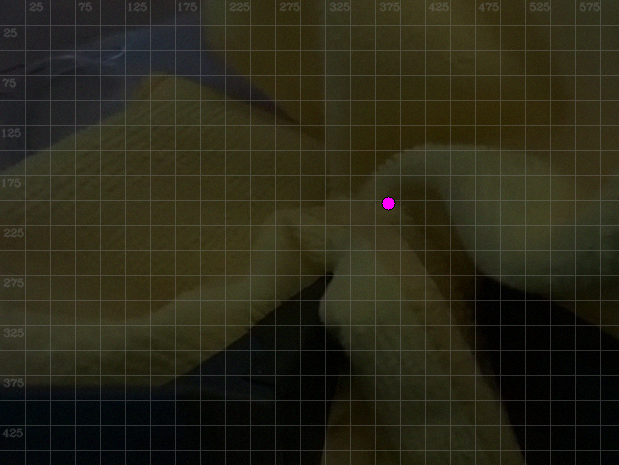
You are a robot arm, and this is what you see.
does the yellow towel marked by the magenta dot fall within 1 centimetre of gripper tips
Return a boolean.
False
